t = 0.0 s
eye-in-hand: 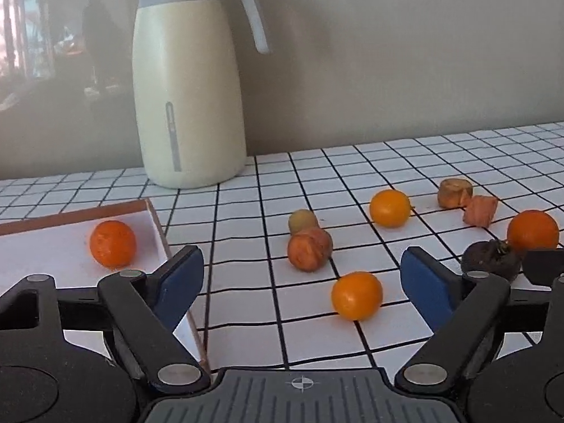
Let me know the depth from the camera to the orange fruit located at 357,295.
approximately 23.8 centimetres
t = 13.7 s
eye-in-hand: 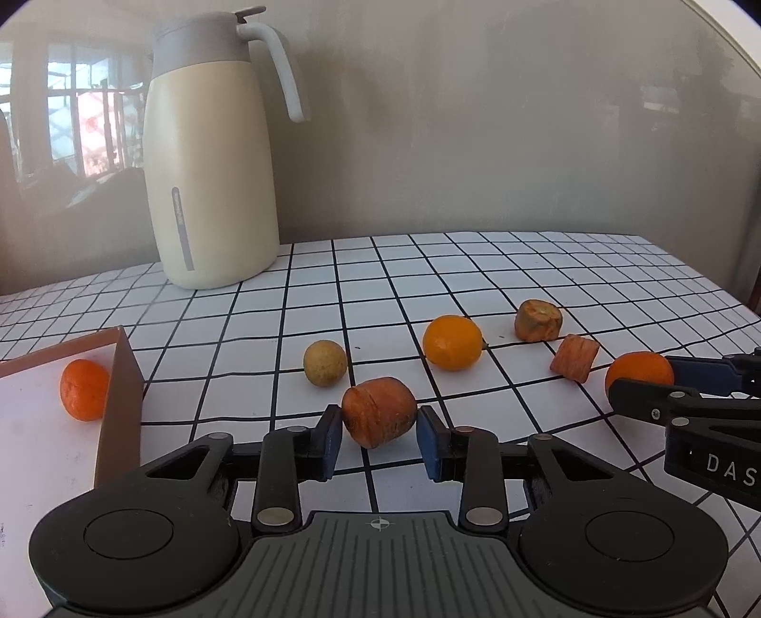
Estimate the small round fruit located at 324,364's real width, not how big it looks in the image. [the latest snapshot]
approximately 2.5 centimetres
